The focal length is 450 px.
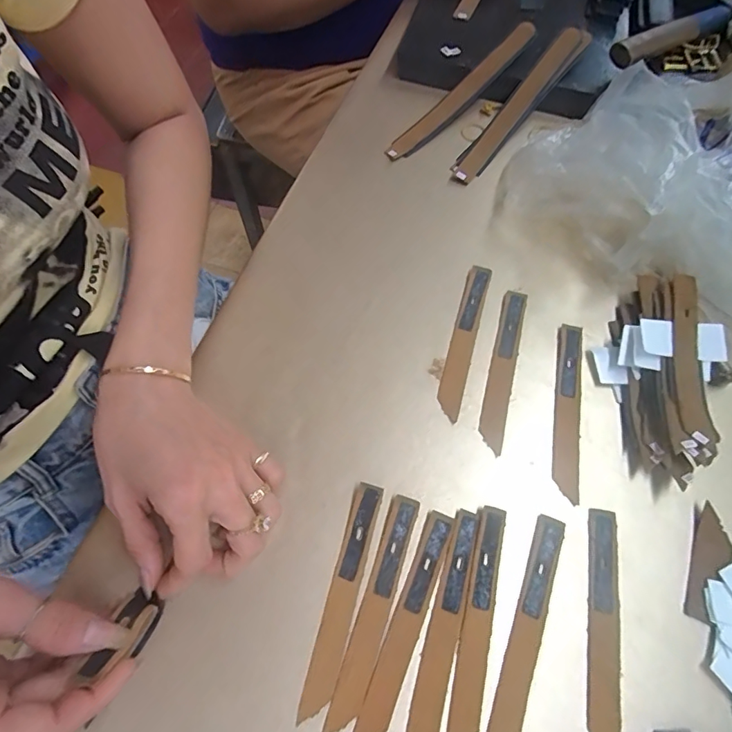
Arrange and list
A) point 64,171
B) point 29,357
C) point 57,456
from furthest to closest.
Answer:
point 57,456
point 29,357
point 64,171

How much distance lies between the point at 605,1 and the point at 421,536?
1.671 ft

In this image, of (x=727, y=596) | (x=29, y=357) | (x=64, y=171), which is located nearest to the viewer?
(x=64, y=171)

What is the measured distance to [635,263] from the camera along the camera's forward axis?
344 millimetres

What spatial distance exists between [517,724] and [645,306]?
274 millimetres

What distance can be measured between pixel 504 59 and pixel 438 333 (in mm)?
269

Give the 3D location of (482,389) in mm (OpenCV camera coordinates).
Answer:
(81, 16, 314)

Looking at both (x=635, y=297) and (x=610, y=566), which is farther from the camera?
(x=635, y=297)

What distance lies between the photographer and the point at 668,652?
0.831ft

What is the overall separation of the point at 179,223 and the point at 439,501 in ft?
0.836

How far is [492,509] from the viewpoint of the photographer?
280 mm

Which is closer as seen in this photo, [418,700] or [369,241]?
[418,700]

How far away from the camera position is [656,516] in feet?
0.923

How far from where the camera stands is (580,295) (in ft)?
1.140

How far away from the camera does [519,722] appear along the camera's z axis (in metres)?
0.239

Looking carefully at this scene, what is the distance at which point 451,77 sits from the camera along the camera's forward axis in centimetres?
42.5

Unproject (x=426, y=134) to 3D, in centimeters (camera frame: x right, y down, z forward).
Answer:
(5.5, -20.9, 40.7)

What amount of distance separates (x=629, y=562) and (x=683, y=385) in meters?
0.117

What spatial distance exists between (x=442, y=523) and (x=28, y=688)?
221 millimetres

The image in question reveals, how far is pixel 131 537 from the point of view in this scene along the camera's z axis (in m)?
0.252

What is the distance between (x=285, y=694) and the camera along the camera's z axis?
245 millimetres

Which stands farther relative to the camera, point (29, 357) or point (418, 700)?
point (29, 357)

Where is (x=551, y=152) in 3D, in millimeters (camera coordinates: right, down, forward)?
(146, -168, 355)
